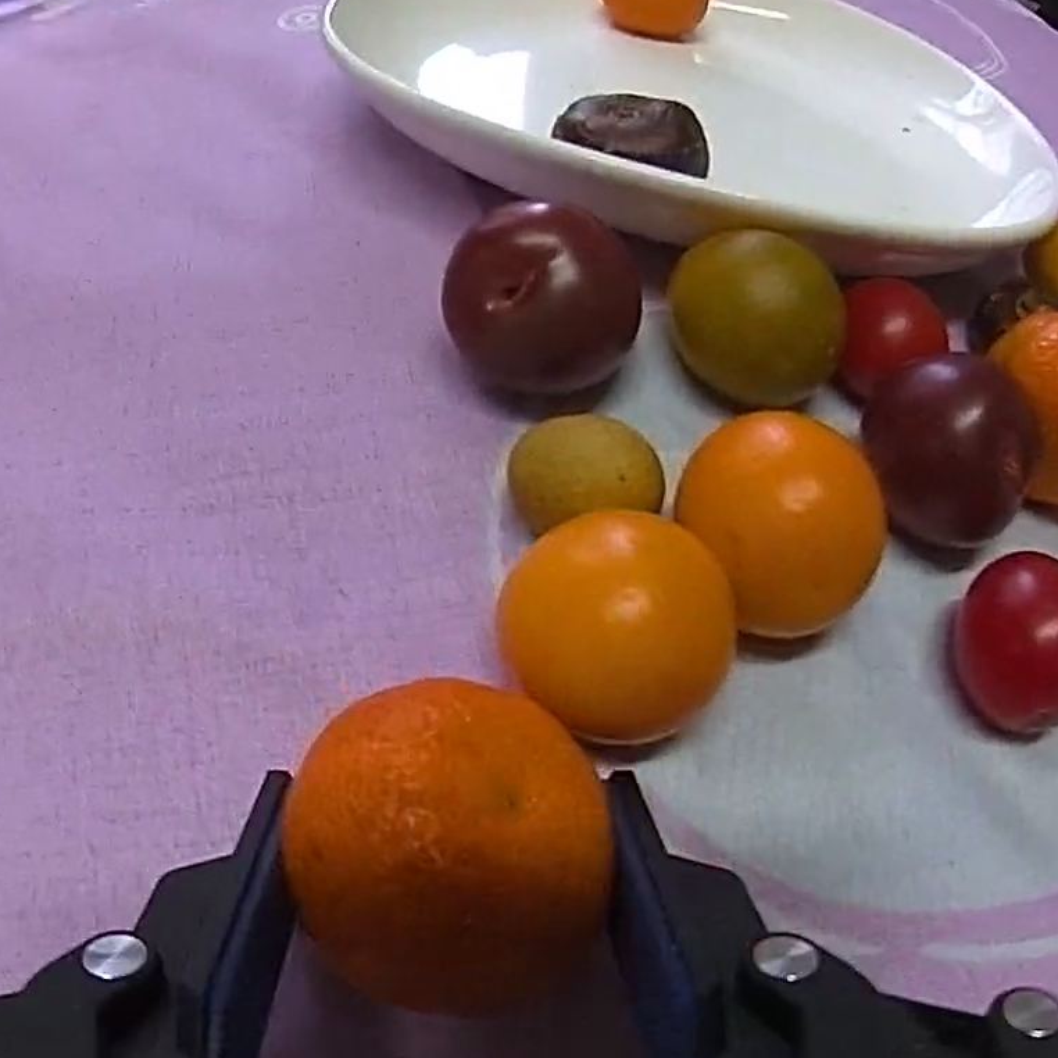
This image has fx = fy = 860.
[request] Quick one: depth of the mandarin, in centimeters?
[reply] 8.9
[request] Can you tell whether the mandarin is broader than 7.1 cm?
[reply] No
